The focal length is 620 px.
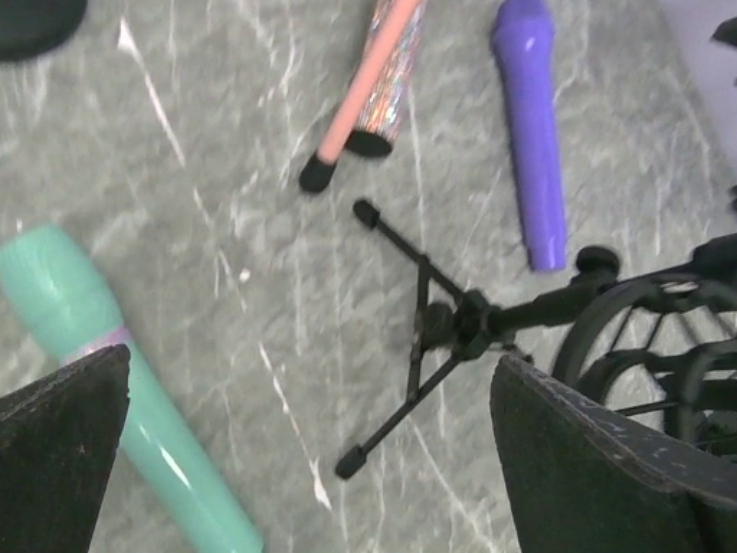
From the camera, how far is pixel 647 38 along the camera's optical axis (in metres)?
0.685

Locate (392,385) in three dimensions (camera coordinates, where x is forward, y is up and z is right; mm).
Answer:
(418, -73, 15)

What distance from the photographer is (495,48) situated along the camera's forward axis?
1.774 feet

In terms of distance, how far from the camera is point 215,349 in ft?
1.184

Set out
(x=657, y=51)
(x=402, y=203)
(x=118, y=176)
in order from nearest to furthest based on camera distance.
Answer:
(x=118, y=176)
(x=402, y=203)
(x=657, y=51)

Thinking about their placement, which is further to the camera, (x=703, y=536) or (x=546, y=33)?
(x=546, y=33)

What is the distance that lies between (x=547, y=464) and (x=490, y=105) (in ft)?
1.515

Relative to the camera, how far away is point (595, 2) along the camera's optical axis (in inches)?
25.57

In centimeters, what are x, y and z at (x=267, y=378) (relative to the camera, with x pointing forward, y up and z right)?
(37.3, -6.2, -6.2)

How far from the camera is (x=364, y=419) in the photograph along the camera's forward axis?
0.402 meters

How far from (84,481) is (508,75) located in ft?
1.602

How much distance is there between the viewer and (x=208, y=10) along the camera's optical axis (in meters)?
0.412

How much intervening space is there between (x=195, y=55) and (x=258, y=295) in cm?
16.2

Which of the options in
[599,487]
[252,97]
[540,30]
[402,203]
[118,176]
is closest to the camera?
[599,487]

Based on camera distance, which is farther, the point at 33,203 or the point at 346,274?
the point at 346,274

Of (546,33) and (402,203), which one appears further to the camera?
(546,33)

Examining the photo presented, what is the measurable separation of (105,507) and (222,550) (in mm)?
65

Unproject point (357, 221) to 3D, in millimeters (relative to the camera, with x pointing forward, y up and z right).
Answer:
(434, 38, -8)

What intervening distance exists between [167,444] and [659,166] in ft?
1.809

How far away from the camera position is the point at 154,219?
360 mm

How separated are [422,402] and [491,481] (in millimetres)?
79

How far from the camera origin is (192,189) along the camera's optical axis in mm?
377

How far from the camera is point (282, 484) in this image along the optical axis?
36.3 cm
